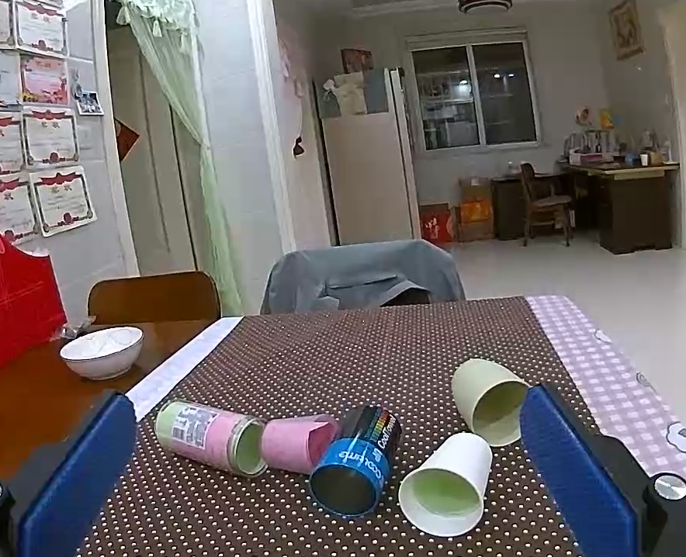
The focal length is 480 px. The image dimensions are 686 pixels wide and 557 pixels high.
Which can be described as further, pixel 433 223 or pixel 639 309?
pixel 433 223

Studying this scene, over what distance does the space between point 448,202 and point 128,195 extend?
3730 millimetres

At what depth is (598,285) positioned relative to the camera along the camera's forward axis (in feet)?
9.936

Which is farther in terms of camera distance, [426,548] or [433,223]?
[433,223]

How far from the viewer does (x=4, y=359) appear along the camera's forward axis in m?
0.878

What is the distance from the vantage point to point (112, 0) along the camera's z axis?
5.306ft

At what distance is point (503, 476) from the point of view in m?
0.429

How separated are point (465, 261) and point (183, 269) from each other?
2.505 meters

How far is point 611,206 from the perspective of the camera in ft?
11.860

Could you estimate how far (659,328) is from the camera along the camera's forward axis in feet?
7.213

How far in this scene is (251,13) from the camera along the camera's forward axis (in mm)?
2429

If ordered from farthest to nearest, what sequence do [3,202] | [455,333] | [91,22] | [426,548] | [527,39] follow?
[527,39] → [91,22] → [3,202] → [455,333] → [426,548]

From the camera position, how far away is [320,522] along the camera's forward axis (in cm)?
40.3

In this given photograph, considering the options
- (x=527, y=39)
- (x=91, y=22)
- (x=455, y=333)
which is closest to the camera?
(x=455, y=333)

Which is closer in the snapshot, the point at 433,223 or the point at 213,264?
the point at 213,264

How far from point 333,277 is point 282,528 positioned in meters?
0.891

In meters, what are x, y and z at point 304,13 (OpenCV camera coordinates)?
(-0.341, -2.432, 3.928)

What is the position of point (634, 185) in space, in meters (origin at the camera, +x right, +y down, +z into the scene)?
(2.502, -0.761, 3.509)

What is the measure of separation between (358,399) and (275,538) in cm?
27.5

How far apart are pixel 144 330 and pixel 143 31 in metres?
1.569

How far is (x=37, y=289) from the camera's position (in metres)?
1.008

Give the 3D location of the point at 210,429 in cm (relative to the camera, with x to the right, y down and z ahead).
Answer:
(-13.9, 16.1, 47.8)

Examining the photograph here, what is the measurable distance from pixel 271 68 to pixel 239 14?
392 mm
